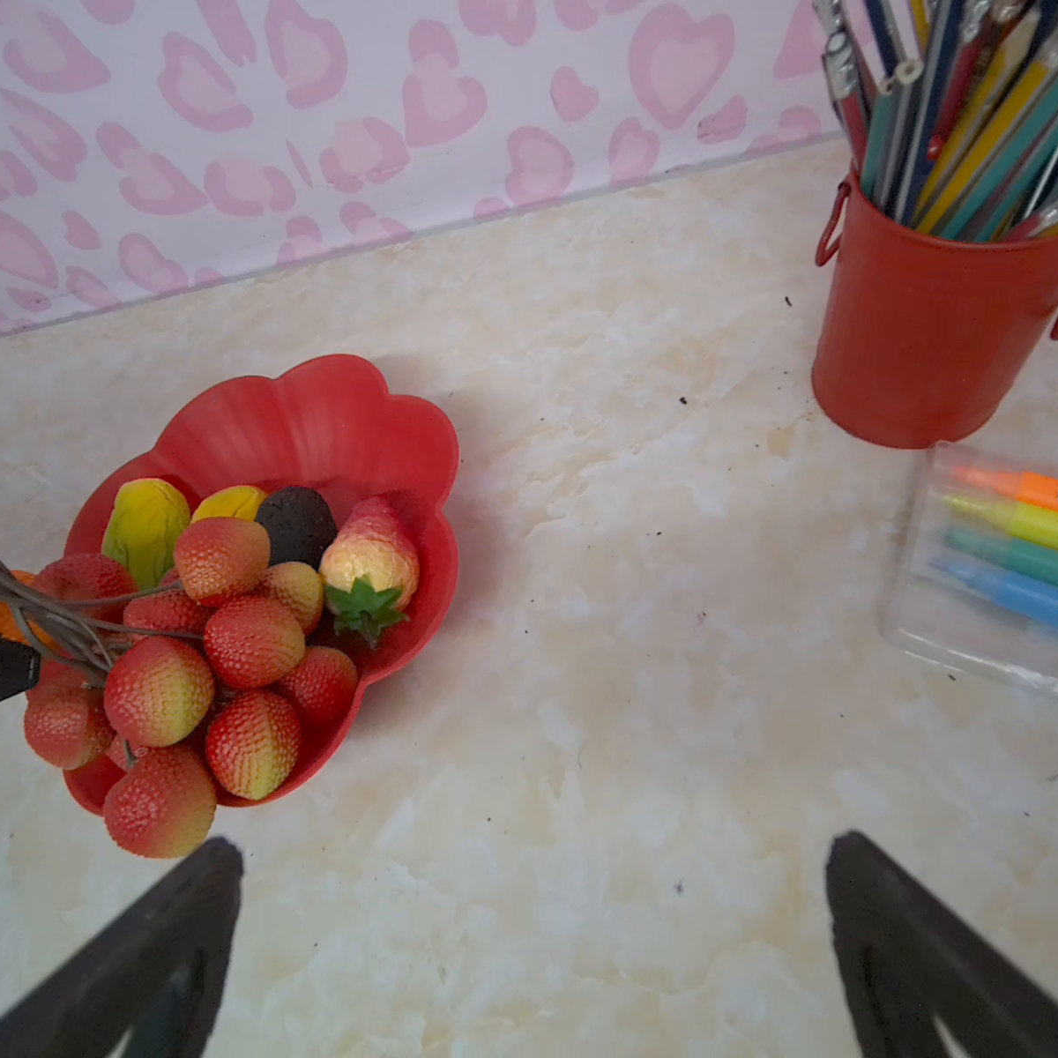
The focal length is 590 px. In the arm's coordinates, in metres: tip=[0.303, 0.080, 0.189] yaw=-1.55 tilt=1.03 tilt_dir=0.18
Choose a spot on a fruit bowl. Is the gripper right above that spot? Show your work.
Fruit bowl: pixel (317, 428)
Where the gripper would land: (635, 896)
Error right in the picture: about -0.175 m
Error up in the picture: about 0.246 m
Picture right, in the arm's axes = (cos(yaw), sin(yaw)) = (cos(-1.55), sin(-1.55)) = (0.021, -1.000)
Picture up, in the arm's axes = (-sin(yaw), cos(yaw)) = (1.000, 0.021)
Move = error right * picture right + error up * picture up = -0.175 * (0.021, -1.000) + 0.246 * (1.000, 0.021) = (0.242, 0.180) m
New position = tip + move = (0.303, 0.080) + (0.242, 0.180) = (0.545, 0.260) m
Length of the move = sqrt(0.242^2 + 0.180^2) = 0.302 m
Lined up (within 0.02 m)? 0.302 >= 0.02, so no
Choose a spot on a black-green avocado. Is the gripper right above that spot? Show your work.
Black-green avocado: pixel (294, 516)
Where the gripper would land: (635, 896)
Error right in the picture: about -0.163 m
Error up in the picture: about 0.169 m
Picture right, in the arm's axes = (cos(yaw), sin(yaw)) = (cos(-1.55), sin(-1.55)) = (0.021, -1.000)
Picture up, in the arm's axes = (-sin(yaw), cos(yaw)) = (1.000, 0.021)
Move = error right * picture right + error up * picture up = -0.163 * (0.021, -1.000) + 0.169 * (1.000, 0.021) = (0.166, 0.167) m
New position = tip + move = (0.303, 0.080) + (0.166, 0.167) = (0.469, 0.247) m
Length of the move = sqrt(0.166^2 + 0.167^2) = 0.235 m
Lined up (within 0.02 m)? 0.235 >= 0.02, so no
